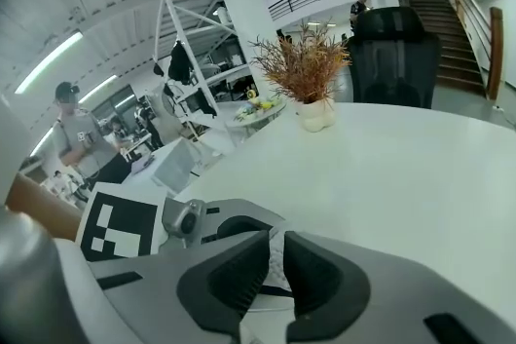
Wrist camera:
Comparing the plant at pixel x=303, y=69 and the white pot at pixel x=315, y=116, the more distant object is the white pot.
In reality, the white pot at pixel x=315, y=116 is 9.3 centimeters wide.
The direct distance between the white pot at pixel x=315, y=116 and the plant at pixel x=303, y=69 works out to 12.0 centimeters.
